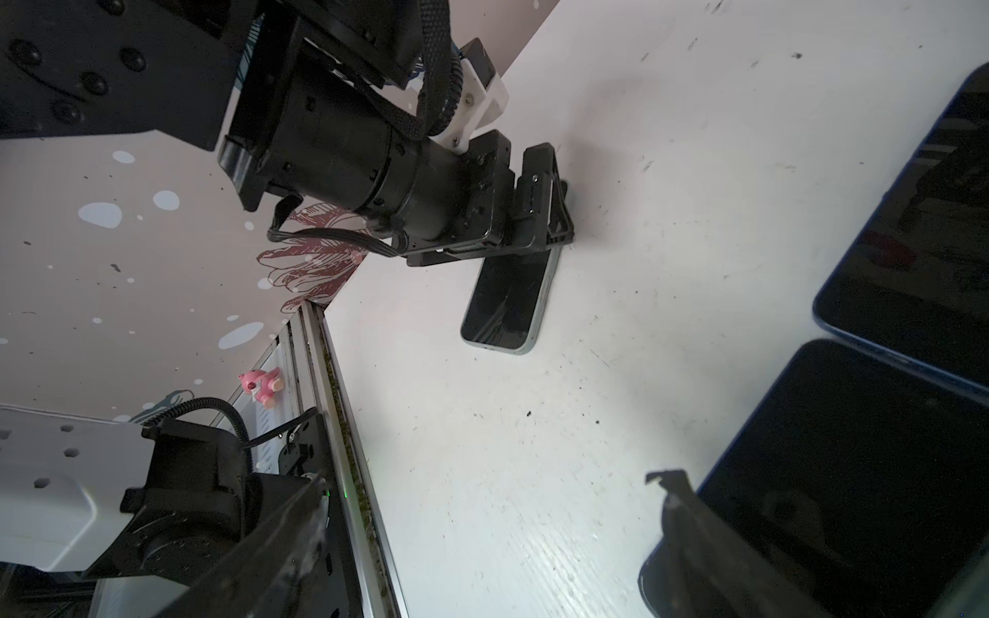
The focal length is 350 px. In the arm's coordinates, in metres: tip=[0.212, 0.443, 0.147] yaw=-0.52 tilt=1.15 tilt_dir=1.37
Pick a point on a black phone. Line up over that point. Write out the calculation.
Black phone: at (502, 318)
Spot straight below the gripper: (633, 522)
Gap right in the image ≈ -0.071 m
Gap up in the image ≈ 0.139 m
Image right, in the arm's axes = (cos(yaw), sin(yaw)) = (cos(-0.52), sin(-0.52)) = (0.868, -0.497)
Image up, in the arm's axes = (-sin(yaw), cos(yaw)) = (0.497, 0.868)
Move = gap right × image right + gap up × image up = -0.071 × (0.868, -0.497) + 0.139 × (0.497, 0.868) = (0.007, 0.156) m
New position = tip + move = (0.212, 0.443) + (0.007, 0.156) = (0.219, 0.599) m
Length of the move = √(0.007² + 0.156²) = 0.156 m
Lined up before the move (within 0.02 m)? 0.156 ≥ 0.02, so no
